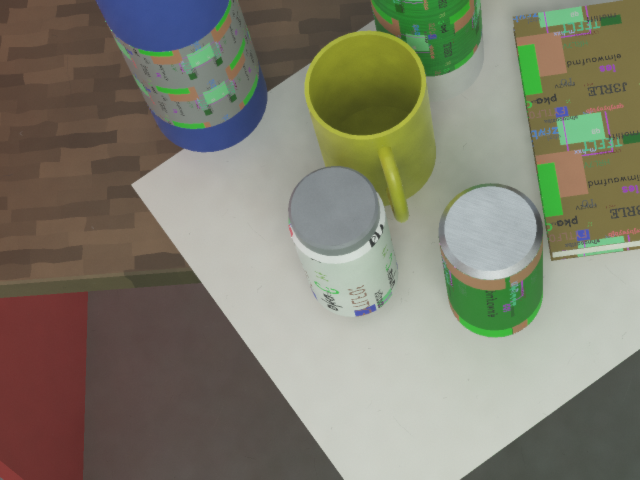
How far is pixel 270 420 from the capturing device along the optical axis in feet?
6.240

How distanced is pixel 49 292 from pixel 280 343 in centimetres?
18.8

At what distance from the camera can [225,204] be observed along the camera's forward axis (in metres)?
1.182

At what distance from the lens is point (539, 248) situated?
101.3 centimetres

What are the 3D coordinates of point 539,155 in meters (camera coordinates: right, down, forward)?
(0.156, -0.060, 1.146)

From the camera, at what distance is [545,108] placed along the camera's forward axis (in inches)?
45.65

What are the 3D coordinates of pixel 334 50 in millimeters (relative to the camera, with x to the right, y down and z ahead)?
(10, -129, 1100)

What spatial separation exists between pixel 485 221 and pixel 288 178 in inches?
8.30

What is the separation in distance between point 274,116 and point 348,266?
203mm

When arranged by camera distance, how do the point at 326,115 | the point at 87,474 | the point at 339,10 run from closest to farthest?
the point at 326,115 → the point at 339,10 → the point at 87,474

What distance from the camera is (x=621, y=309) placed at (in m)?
1.113

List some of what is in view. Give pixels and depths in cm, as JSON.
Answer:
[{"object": "jar", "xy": [343, 240], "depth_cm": 101.9}]

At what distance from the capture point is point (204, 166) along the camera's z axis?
1.196 metres

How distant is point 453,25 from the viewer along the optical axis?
109.8 cm

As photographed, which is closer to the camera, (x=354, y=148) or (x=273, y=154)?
(x=354, y=148)

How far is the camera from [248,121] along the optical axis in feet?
3.890

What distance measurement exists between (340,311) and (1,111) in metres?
0.319

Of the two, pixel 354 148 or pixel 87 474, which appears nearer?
pixel 354 148
